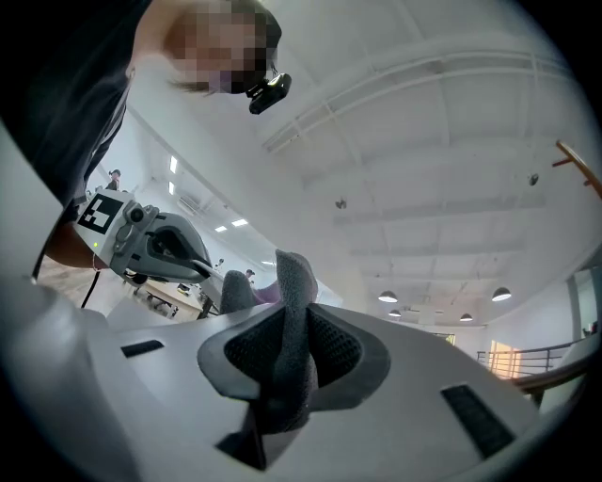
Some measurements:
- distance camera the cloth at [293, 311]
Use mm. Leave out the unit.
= 96
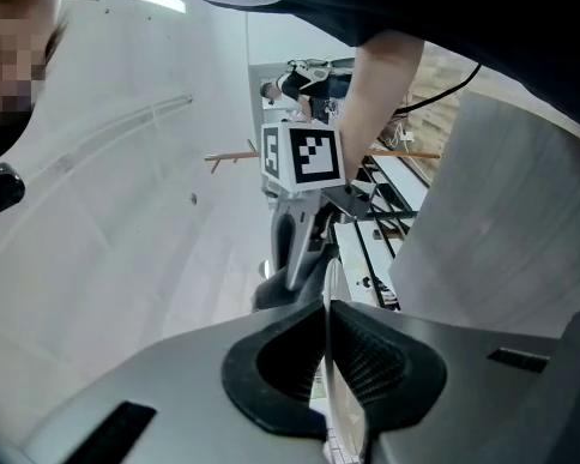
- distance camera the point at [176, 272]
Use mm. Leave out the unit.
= 3322
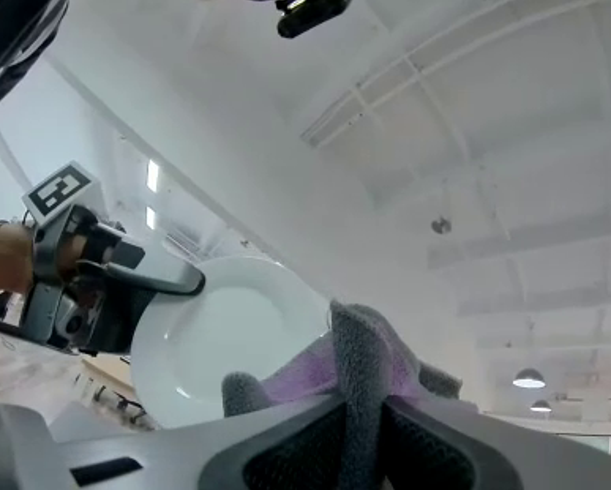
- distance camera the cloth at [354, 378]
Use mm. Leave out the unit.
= 88
